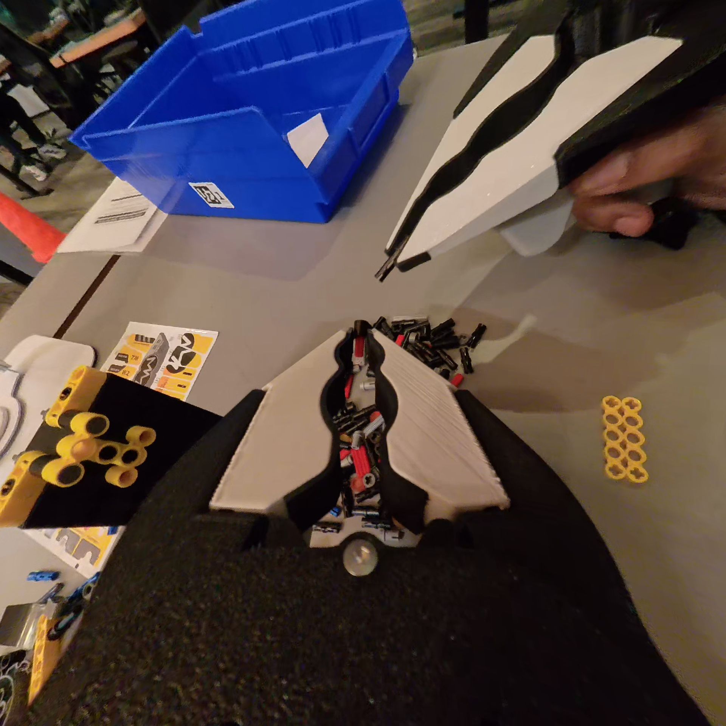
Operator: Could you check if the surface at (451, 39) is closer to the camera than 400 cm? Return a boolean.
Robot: true
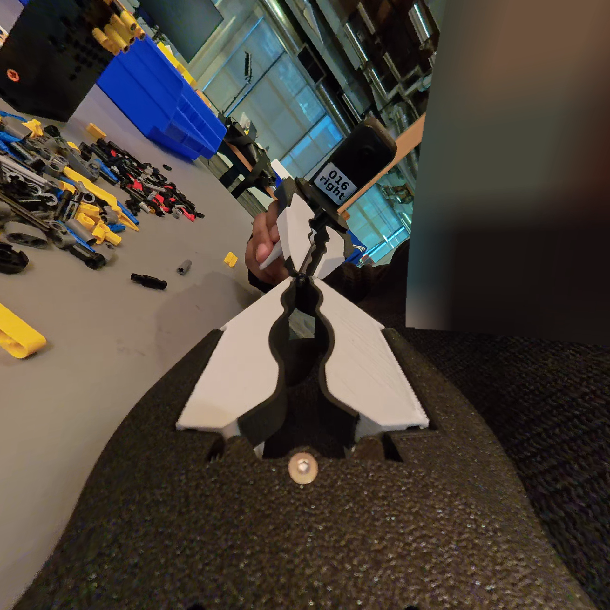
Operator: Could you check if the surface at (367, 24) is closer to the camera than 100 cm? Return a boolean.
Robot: false
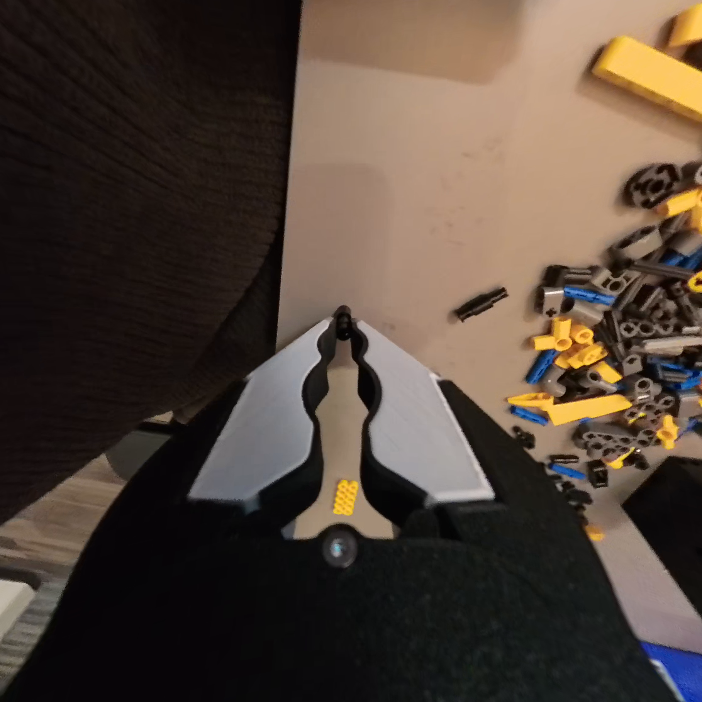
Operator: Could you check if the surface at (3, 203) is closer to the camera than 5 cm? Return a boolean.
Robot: false
